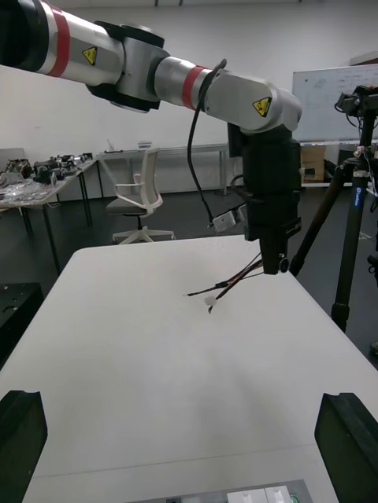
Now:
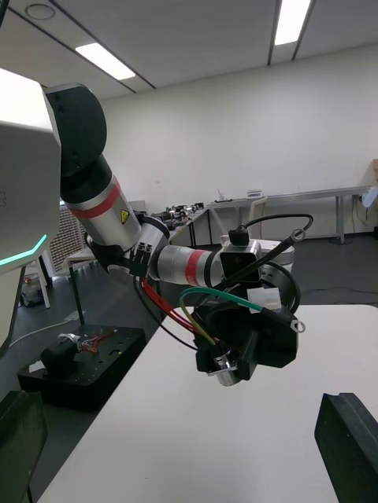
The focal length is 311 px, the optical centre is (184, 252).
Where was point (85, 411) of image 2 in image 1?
out of view
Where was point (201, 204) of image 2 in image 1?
[90, 155]
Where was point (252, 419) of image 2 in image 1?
[166, 324]
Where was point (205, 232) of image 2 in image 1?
[96, 183]
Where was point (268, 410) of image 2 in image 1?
[179, 316]
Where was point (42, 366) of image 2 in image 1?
out of view
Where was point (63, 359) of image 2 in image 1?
out of view
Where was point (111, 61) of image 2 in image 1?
out of view
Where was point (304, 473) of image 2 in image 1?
[210, 350]
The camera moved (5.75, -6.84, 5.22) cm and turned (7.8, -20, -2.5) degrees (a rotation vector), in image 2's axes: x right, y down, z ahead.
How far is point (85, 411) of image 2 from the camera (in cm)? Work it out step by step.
Match in image 1: out of view, so can't triangulate
Depth: about 170.2 cm
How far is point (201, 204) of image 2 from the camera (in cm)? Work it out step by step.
Match in image 1: (90, 155)
Lens distortion: small
With the camera's turn undone = (90, 155) rotated by (-7.8, 20, 2.5) degrees = (206, 202)
Disparity in x = 206 - 201 = 5 px, too small to triangulate
Depth: about 458.3 cm
